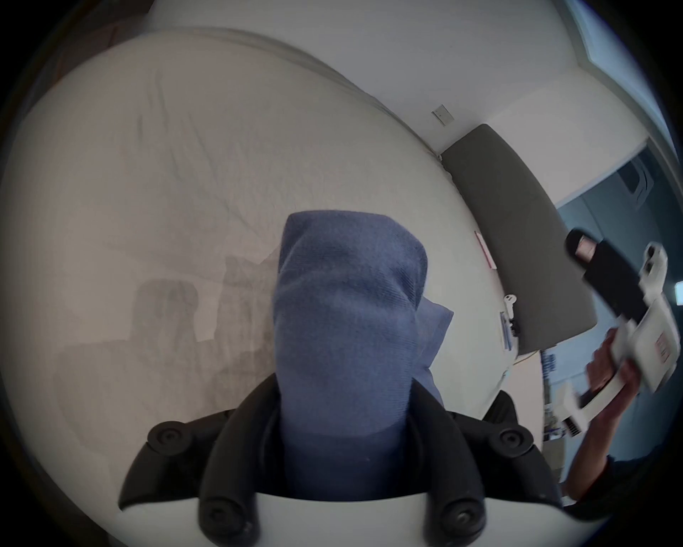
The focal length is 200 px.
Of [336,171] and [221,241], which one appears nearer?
[221,241]

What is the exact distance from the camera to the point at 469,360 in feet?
1.08

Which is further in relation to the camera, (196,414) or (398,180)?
(398,180)

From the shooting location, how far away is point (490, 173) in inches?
38.21

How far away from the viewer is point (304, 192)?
0.22 meters

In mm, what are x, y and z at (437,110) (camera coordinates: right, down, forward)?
(650, -1119, 976)

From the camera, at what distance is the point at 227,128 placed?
0.603ft

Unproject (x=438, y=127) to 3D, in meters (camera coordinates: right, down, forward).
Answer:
(0.701, -1.068, 1.105)

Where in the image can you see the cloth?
(343, 332)

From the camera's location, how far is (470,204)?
1093mm

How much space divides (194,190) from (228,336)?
13.0 cm

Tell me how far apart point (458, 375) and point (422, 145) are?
1270 mm

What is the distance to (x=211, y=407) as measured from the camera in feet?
0.32

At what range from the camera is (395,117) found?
3.100 ft

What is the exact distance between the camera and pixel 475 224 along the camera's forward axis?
101.1 cm

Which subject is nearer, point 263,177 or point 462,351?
point 263,177

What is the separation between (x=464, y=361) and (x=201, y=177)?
0.47 metres

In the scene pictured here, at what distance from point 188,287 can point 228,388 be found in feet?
0.25
